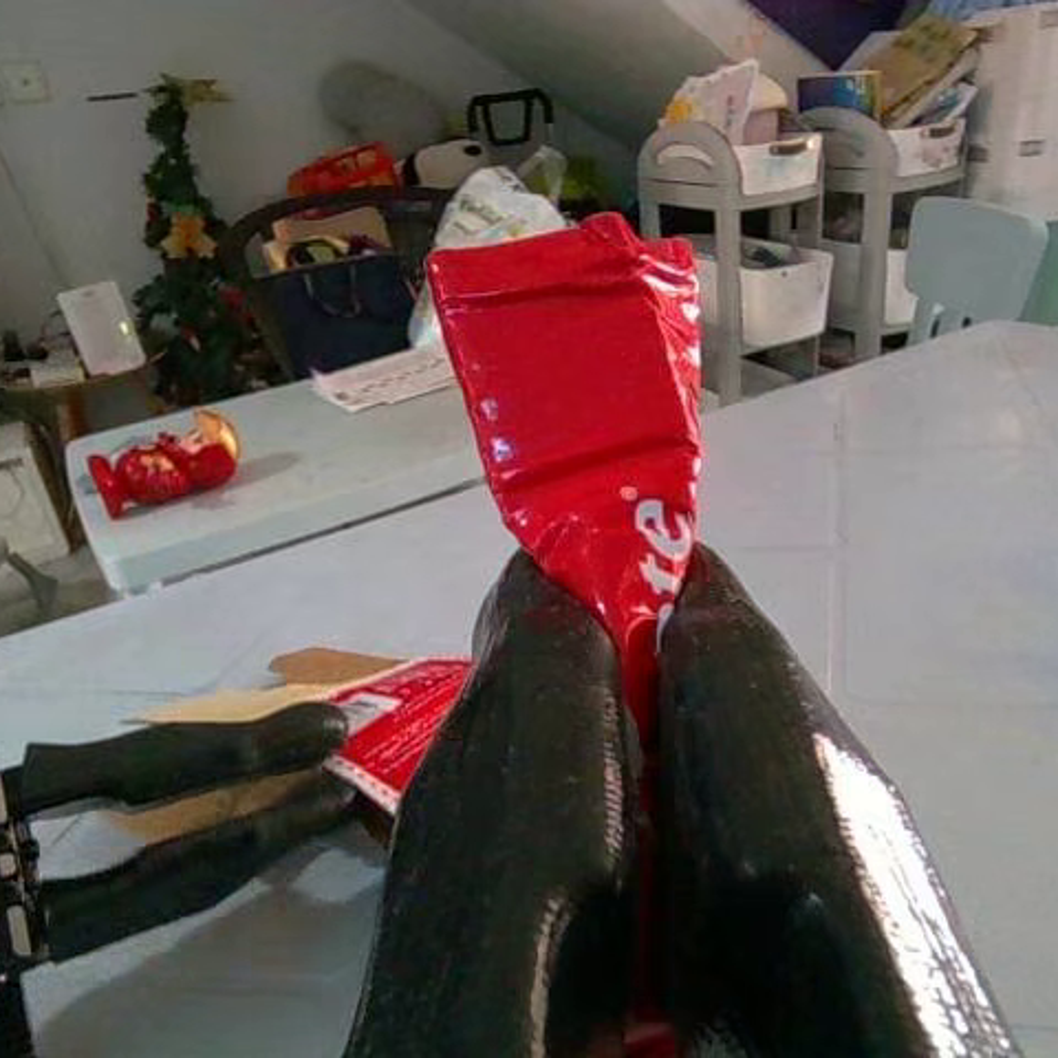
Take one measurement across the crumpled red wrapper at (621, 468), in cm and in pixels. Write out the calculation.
Real size ~ 2.1 cm
Endpoints: (495, 496), (701, 451)
Size in the image = sqrt((701 - 495)**2 + (496 - 451)**2) = 211 px
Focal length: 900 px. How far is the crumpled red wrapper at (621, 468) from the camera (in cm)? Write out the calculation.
Depth = focal length * real size / size in the image = 900 * 2.1 / 211 = 9.0 cm
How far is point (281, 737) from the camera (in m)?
0.223
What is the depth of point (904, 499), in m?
0.428
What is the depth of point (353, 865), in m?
0.247
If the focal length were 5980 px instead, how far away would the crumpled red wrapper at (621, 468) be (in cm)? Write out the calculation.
Depth = focal length * real size / size in the image = 5980 * 2.1 / 211 = 59.5 cm
